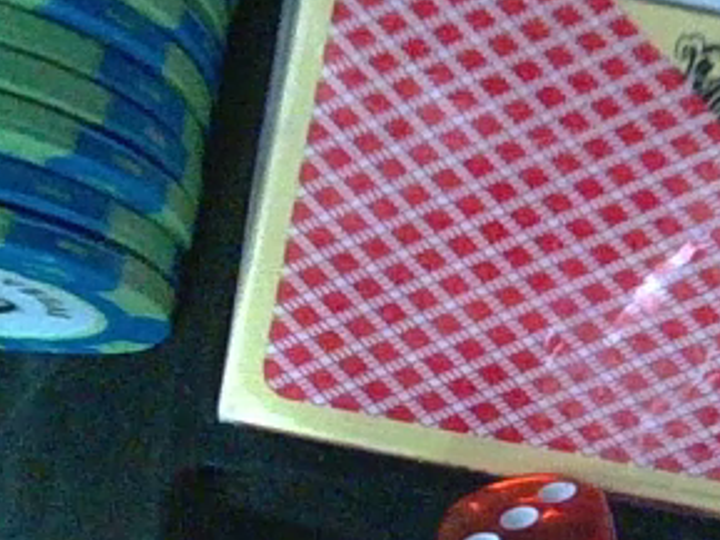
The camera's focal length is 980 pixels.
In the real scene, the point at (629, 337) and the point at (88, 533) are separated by 6.0 cm, point to point.
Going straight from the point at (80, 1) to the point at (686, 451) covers 6.6 cm.
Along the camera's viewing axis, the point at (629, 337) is 8.9 cm out.
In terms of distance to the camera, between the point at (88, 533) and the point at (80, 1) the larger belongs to the point at (88, 533).
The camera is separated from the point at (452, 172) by 9.0 cm.
